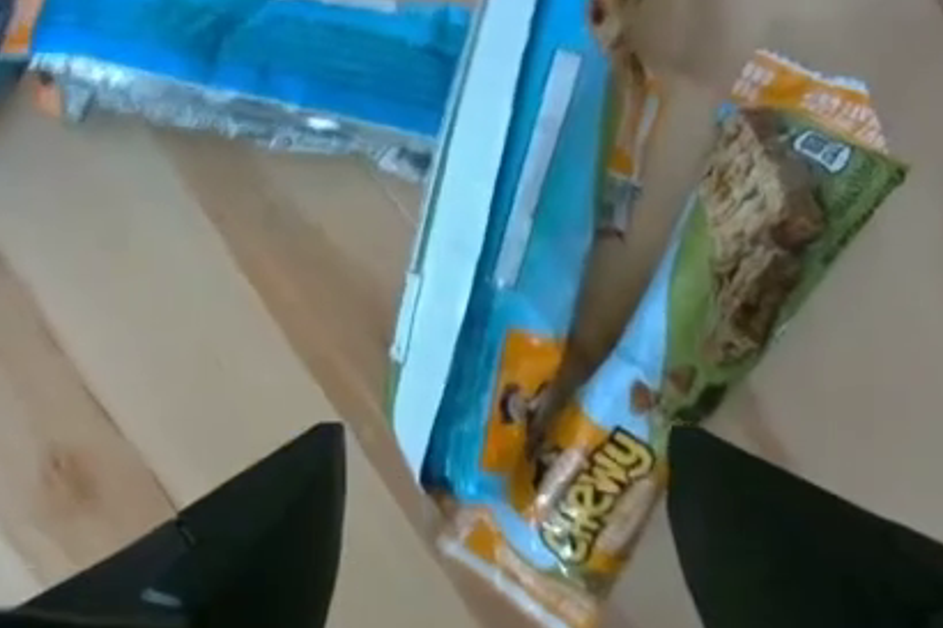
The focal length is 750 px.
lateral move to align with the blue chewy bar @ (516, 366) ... Right by 6mm
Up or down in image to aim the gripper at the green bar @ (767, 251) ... Up
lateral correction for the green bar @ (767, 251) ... Right
